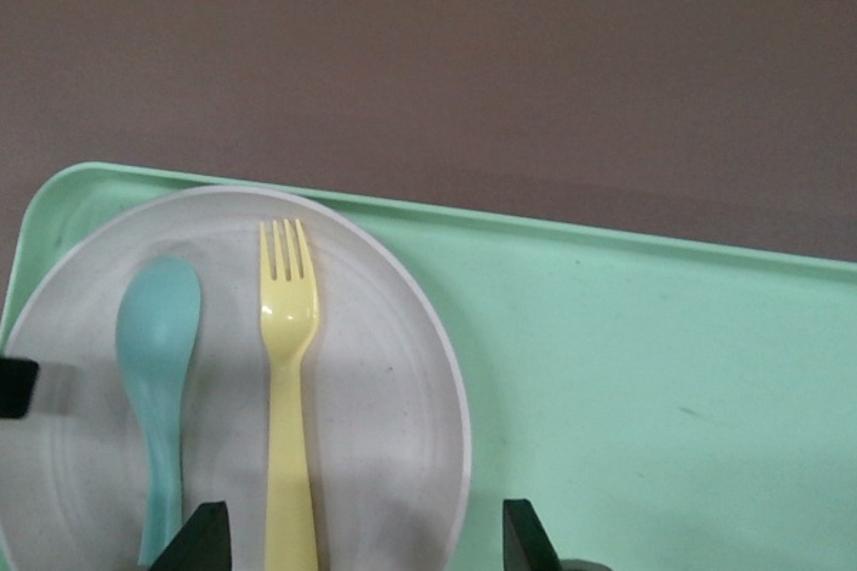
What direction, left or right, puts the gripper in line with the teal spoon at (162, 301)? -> left
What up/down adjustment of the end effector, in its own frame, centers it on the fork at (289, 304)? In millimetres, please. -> up 57
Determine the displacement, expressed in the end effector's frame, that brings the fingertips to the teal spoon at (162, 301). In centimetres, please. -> left 8.7, up 5.9, forward 7.1
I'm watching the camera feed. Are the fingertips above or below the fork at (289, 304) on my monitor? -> Below
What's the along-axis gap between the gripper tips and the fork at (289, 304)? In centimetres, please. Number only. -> 6.9
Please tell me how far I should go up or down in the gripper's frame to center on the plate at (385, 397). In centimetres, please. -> up 2.0
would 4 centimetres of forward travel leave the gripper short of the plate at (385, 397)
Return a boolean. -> True
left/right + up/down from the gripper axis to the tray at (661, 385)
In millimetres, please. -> right 110, up 28
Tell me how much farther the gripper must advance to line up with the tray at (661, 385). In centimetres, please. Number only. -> 4.9
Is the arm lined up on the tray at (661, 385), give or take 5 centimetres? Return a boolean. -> False
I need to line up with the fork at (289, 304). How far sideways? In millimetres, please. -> left 34
